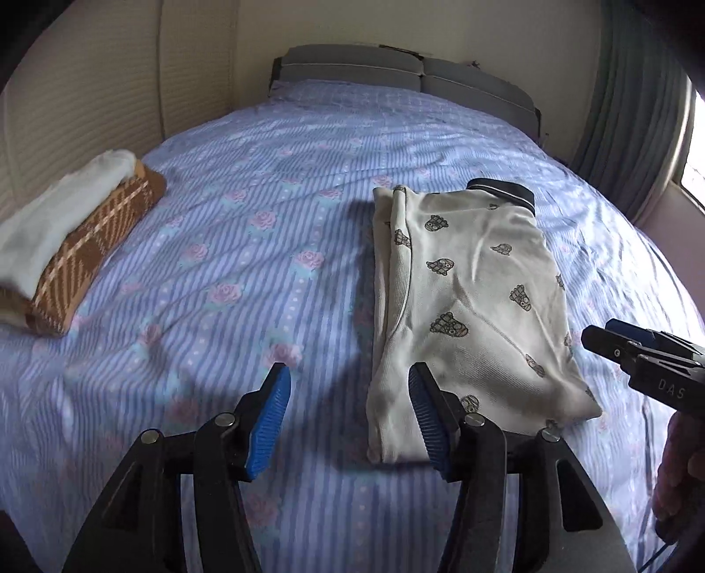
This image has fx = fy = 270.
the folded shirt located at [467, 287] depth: 17.5 cm.
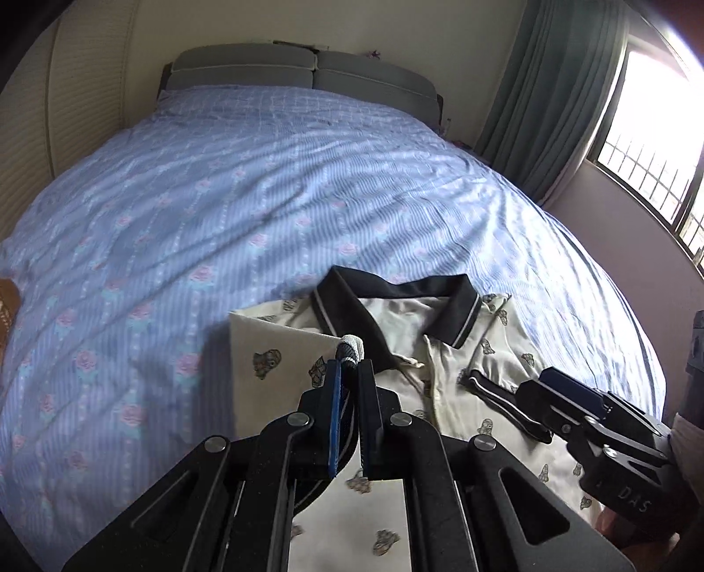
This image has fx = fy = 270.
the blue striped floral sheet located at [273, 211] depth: 32.2 cm.
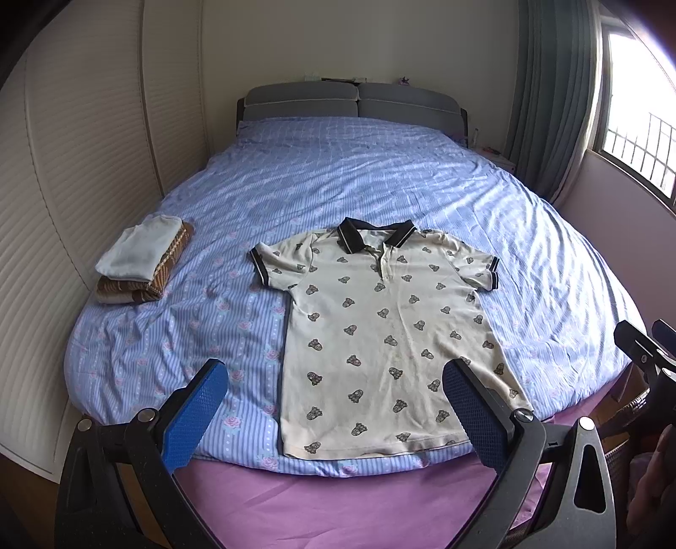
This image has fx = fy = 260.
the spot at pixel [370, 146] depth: 118.3 cm.
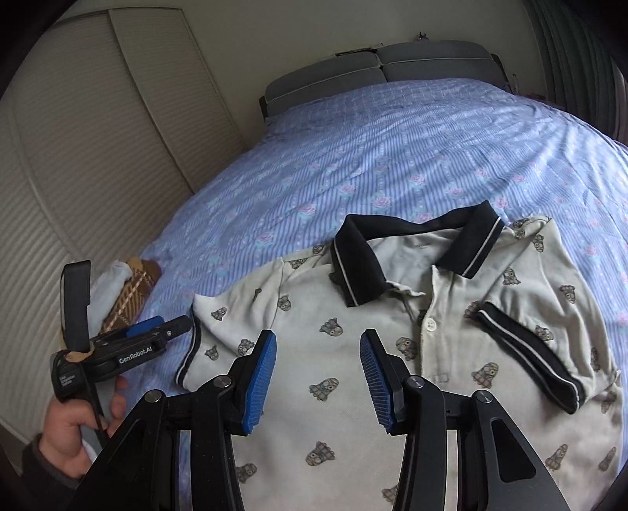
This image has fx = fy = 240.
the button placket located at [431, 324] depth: 17.2 cm.
